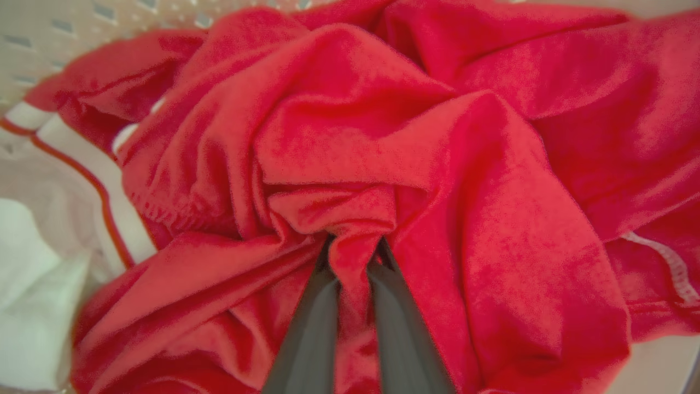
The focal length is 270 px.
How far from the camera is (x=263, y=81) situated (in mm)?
81

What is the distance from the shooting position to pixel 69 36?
9.1cm

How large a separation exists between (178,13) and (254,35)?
38mm

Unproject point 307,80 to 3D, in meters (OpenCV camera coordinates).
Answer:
(-0.014, -0.043, 0.088)

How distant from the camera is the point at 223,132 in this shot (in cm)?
8.0

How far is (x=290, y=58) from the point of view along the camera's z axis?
8.2cm

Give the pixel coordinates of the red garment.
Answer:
[382, 153]

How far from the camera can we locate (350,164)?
0.276 ft

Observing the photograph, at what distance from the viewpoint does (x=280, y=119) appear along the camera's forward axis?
85mm

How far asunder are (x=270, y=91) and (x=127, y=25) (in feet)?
0.249

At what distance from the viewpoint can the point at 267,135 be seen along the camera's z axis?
0.273 feet

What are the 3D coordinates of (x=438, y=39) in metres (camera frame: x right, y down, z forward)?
(0.036, -0.069, 0.106)

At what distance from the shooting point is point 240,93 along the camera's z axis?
0.080 meters
